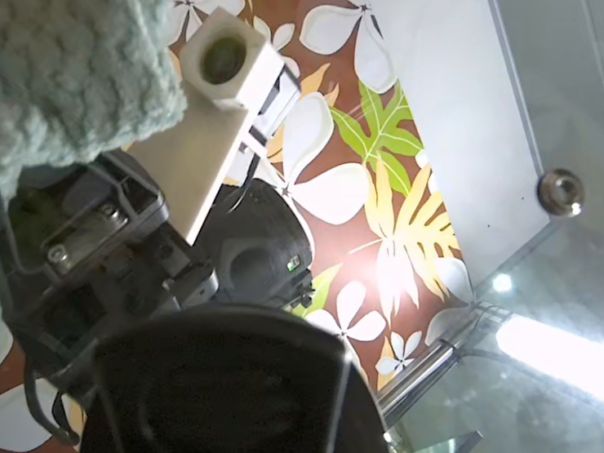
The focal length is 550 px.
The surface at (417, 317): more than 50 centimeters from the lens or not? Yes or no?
yes

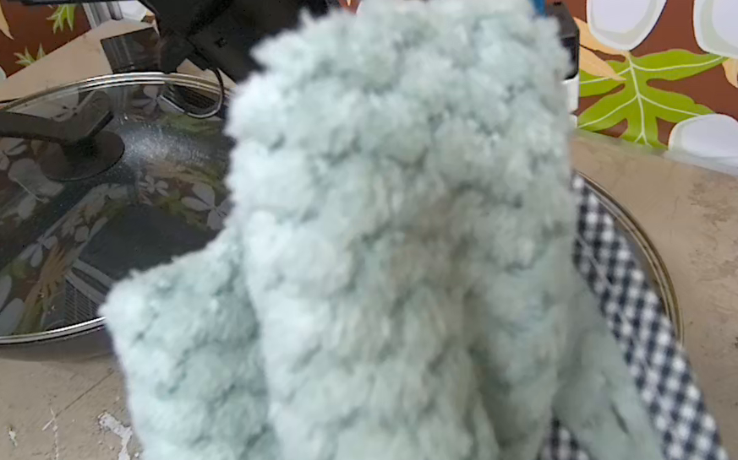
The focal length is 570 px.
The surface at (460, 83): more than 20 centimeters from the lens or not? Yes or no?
no

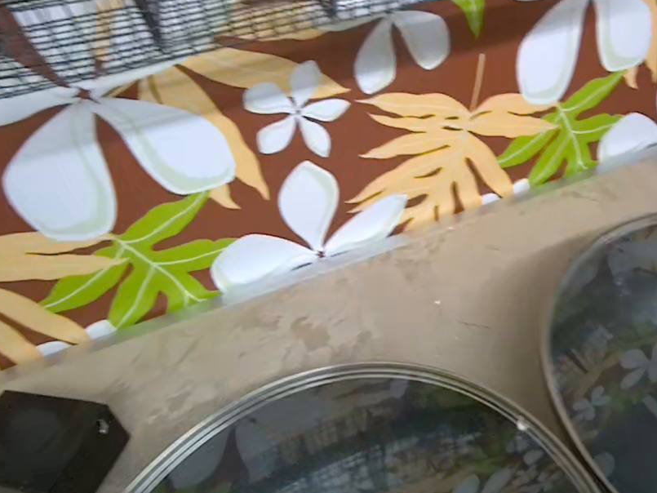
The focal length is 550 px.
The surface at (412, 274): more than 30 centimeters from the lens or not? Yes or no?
yes

